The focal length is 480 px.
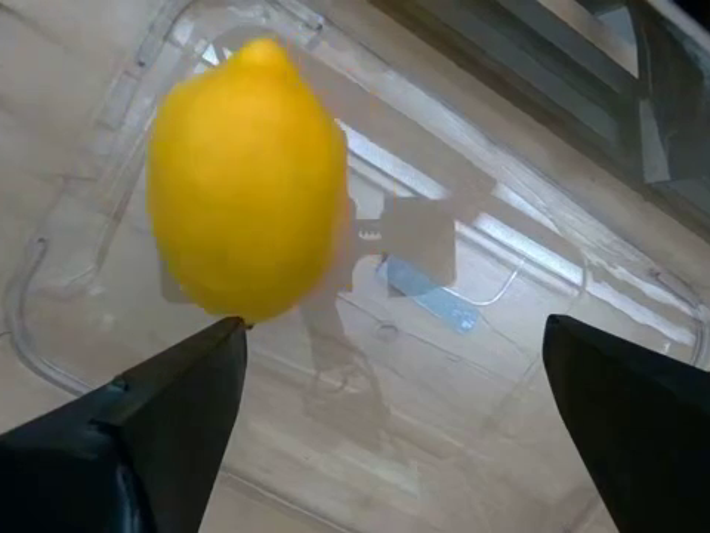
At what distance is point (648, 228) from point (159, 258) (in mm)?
177

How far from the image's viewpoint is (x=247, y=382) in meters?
0.17

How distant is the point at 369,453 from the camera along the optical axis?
0.601 feet

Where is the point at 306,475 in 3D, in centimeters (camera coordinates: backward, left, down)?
(-18.2, 1.8, 7.9)

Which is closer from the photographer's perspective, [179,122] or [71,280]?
[179,122]

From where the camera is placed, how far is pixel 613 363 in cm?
8.2

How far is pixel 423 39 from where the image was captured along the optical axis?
0.512 feet

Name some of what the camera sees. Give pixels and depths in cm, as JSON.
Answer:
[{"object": "lemon", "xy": [250, 178], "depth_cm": 10.9}]

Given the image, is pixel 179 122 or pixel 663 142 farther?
pixel 663 142

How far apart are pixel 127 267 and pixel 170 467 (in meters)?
0.10

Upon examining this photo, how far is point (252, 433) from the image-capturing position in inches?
6.90

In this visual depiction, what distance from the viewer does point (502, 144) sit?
0.17 metres

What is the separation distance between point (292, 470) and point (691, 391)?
0.14m

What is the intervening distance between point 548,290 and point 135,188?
0.15 metres

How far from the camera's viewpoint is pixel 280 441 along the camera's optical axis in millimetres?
177

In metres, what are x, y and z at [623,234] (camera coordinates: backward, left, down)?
(-0.179, -0.100, -0.012)

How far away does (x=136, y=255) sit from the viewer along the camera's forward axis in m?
0.16

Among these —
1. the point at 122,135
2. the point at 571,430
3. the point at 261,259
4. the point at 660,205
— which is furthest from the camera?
the point at 660,205
